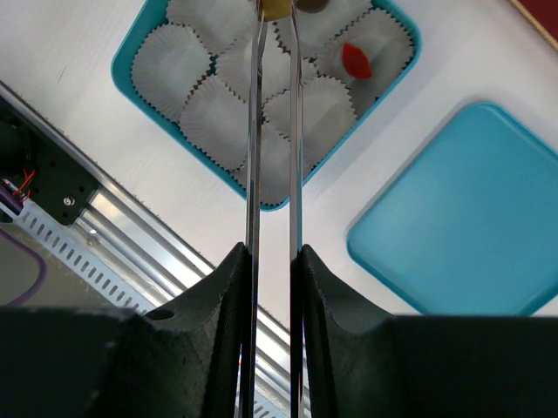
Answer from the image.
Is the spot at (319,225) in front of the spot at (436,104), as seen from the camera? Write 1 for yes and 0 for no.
0
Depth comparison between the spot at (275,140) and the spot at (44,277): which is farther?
the spot at (44,277)
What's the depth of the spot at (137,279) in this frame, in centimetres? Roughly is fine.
40 centimetres
